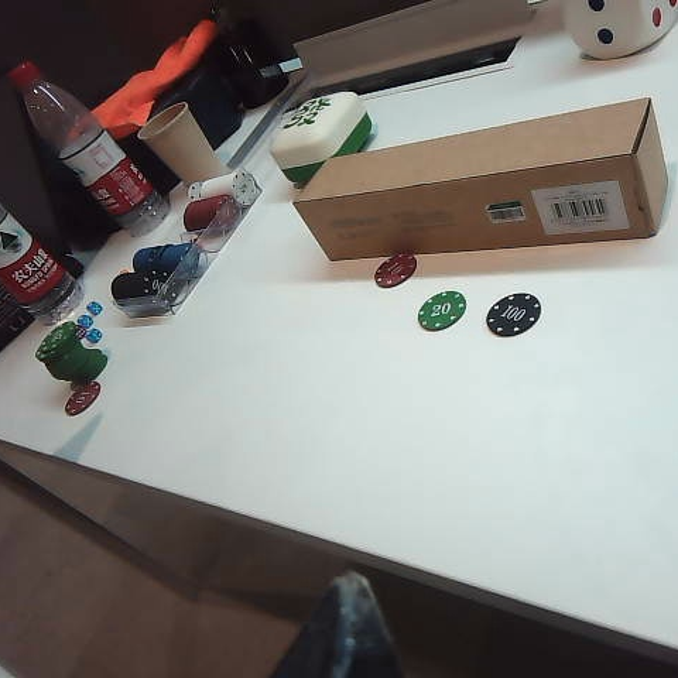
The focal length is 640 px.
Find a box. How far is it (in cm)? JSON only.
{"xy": [572, 177], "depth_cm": 42.3}
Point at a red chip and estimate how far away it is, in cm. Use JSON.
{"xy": [399, 267], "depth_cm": 53.8}
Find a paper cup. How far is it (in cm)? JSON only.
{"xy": [170, 133], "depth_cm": 80.2}
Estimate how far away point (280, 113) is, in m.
0.93
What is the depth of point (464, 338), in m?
0.45
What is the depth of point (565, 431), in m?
0.36
